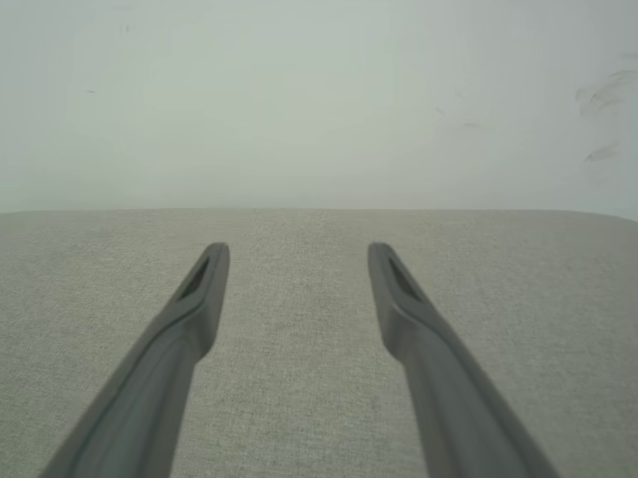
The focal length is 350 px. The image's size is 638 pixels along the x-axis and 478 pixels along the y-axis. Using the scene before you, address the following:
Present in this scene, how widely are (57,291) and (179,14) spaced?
1.473 ft

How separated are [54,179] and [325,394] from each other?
0.777 m

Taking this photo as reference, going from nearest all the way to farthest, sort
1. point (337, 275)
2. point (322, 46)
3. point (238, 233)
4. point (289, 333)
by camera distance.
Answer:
point (289, 333) < point (337, 275) < point (238, 233) < point (322, 46)

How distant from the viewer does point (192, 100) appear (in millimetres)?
591

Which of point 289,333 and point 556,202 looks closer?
point 289,333

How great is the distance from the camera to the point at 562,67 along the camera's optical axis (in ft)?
1.670

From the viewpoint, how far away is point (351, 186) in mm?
643

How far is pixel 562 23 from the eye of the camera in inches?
18.97

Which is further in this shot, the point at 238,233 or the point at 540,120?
the point at 540,120

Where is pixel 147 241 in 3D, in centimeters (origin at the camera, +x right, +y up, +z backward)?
(-21.4, -0.3, -42.4)

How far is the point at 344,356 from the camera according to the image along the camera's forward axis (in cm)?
26.6

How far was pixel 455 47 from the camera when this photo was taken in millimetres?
511

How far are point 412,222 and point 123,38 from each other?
551mm

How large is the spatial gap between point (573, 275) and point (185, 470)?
363 mm

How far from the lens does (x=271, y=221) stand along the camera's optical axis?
0.457 meters

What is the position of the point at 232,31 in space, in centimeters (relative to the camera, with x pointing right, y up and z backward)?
(-13.5, 32.5, -53.0)

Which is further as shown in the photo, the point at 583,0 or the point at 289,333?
the point at 583,0

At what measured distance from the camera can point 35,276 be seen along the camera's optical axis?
0.369 meters

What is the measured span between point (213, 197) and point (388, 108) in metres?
0.364

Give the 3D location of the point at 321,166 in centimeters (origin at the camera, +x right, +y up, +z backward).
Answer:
(0.4, 13.0, -62.9)

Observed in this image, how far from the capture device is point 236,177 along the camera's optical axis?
0.658 metres

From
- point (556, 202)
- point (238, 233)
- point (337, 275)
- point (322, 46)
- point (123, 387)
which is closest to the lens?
point (123, 387)

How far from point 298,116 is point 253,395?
46.8 centimetres
